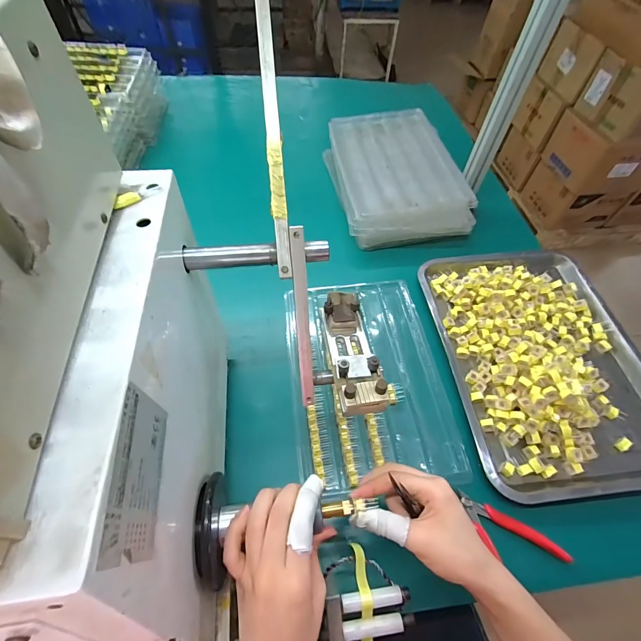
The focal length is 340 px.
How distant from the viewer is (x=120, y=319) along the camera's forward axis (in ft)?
0.646

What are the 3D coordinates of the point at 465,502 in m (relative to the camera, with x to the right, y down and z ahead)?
(0.171, 0.215, 0.402)

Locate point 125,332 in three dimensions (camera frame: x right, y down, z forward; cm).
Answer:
(-11.0, 0.7, 19.2)

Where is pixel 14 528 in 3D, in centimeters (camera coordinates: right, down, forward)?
(-11.6, 7.9, 13.0)

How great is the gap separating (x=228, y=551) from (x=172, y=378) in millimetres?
146

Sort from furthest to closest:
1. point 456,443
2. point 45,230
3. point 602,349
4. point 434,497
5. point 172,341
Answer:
point 602,349, point 456,443, point 434,497, point 172,341, point 45,230

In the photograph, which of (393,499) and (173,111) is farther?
(173,111)

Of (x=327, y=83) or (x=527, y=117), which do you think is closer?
(x=327, y=83)

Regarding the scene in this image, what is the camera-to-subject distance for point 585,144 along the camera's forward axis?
1.309 m

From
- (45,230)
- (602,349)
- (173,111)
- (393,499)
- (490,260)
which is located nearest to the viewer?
(45,230)

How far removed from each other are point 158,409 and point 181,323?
0.294 feet

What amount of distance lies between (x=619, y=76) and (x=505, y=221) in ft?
3.371

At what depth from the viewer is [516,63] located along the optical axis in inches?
19.39

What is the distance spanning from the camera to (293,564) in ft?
0.848

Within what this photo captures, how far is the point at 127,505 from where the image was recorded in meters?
0.163

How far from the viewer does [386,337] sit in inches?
21.03

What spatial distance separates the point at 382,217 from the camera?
1.951ft

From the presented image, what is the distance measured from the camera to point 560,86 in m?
1.377

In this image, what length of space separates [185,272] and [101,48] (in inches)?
32.13

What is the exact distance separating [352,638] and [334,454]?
0.582 ft

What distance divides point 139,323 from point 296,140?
878 mm

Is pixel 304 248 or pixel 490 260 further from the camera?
pixel 490 260

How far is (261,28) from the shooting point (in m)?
0.292
